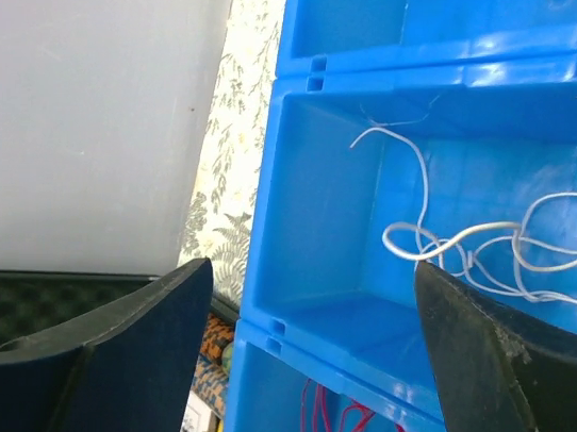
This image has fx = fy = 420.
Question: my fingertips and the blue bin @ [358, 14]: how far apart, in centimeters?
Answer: About 21.1 centimeters from the blue bin @ [358, 14].

